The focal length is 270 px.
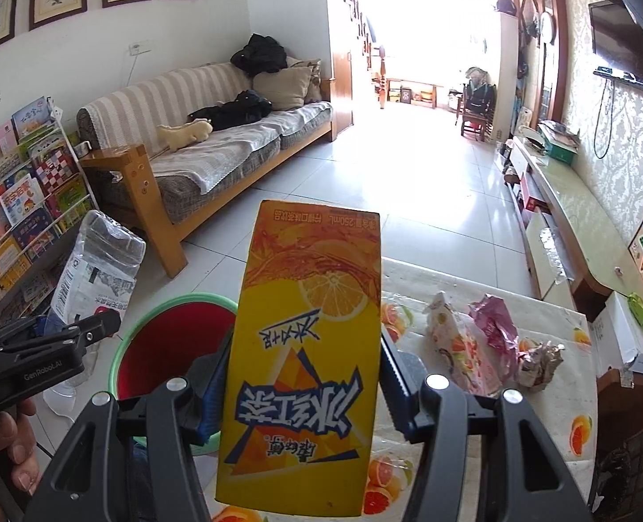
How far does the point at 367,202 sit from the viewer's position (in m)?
1.479

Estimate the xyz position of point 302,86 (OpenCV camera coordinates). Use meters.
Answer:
(-0.125, -1.342, 1.777)

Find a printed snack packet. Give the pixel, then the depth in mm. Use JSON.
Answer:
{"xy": [459, 347], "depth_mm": 285}

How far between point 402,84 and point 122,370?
5.126m

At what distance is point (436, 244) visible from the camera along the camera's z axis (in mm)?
1206

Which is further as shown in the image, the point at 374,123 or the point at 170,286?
the point at 374,123

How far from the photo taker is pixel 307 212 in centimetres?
11.4

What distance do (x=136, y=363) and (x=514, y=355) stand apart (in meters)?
0.544

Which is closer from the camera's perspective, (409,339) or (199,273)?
(409,339)

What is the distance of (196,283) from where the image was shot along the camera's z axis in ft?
3.428

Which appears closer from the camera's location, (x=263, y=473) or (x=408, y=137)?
(x=263, y=473)

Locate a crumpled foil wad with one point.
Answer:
[539,364]

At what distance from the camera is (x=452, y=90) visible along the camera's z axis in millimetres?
3557

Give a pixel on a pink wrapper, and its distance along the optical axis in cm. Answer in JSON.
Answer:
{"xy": [497, 324], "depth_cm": 33.5}

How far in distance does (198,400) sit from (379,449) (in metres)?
0.276

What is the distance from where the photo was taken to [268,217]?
11.2 cm

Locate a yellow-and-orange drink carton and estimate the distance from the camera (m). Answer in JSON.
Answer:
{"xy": [304, 360], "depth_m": 0.089}

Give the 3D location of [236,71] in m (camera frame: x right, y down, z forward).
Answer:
(-0.634, -1.473, 1.654)

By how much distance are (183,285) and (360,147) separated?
1.812 metres

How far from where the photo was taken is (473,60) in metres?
2.425

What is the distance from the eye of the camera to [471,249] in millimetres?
1170
